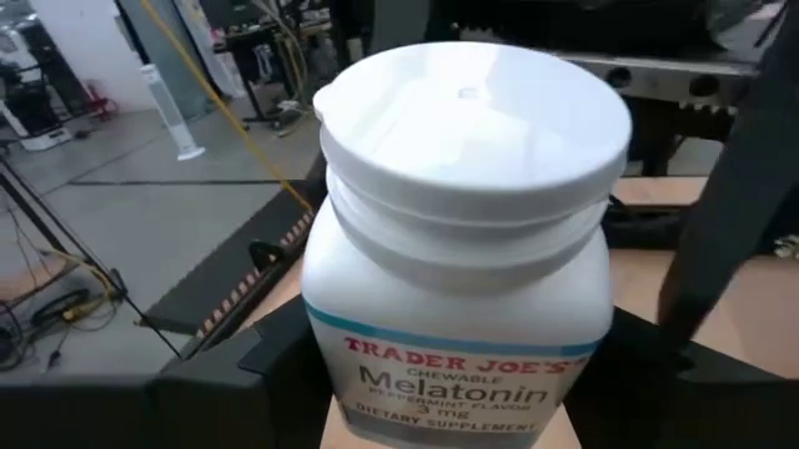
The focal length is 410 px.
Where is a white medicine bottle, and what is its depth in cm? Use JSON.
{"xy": [465, 237], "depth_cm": 5.3}
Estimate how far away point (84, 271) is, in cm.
253.4
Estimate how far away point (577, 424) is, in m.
0.09
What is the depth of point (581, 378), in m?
0.08
